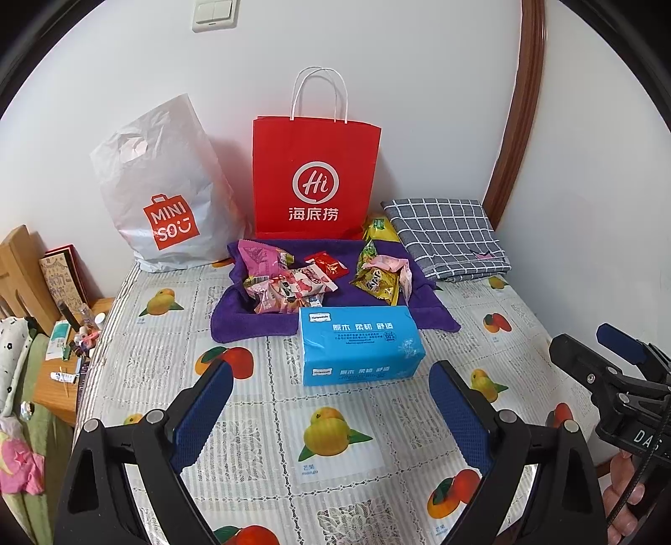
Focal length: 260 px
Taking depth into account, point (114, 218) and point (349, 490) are 56.1 cm apart.
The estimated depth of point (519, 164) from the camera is 54.4 cm.
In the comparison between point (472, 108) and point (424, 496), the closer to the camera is point (424, 496).
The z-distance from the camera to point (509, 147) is 52.9 cm.
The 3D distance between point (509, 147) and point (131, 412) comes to 101.3 cm.
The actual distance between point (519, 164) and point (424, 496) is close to 83.1 cm.
